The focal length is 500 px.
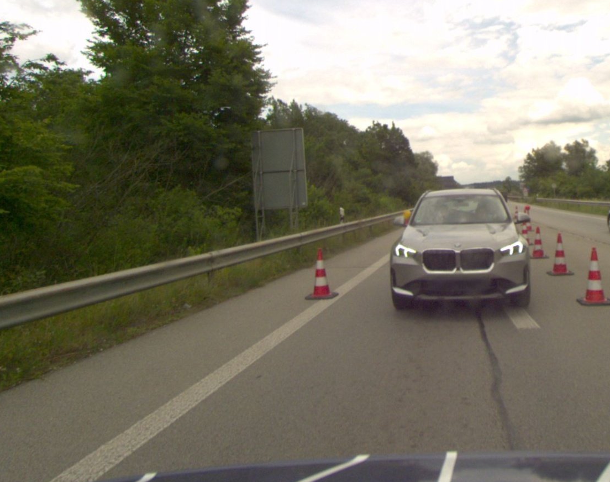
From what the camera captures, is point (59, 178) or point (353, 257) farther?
point (353, 257)

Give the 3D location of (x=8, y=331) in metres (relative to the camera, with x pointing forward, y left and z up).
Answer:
(5.72, 2.56, -0.79)

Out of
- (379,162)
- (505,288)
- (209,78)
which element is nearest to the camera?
(505,288)

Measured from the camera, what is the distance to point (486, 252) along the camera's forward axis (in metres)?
5.85

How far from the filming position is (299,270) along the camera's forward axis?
473 inches

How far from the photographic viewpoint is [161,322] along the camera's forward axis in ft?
25.3

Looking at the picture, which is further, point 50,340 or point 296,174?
point 296,174

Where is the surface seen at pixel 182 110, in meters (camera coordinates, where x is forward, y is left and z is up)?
(15.27, 3.11, 3.66)

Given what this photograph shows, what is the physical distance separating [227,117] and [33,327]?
11564 mm

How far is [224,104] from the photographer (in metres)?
15.2

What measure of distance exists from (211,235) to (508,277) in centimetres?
885

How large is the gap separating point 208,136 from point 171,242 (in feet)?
10.8

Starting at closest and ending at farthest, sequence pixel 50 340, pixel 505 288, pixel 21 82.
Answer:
pixel 505 288
pixel 50 340
pixel 21 82

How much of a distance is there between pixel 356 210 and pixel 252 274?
51.2 ft

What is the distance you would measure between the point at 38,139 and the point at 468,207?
6.88 metres

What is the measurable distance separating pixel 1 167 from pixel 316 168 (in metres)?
20.3

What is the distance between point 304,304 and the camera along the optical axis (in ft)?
27.4

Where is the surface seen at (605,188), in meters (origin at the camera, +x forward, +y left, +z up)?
(58.38, -39.50, 6.66)

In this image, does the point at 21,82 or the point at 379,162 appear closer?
the point at 21,82

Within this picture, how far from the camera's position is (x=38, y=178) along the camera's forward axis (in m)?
8.73

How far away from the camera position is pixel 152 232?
511 inches

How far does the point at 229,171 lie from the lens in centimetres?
1764

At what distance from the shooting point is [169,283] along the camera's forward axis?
8.00 m
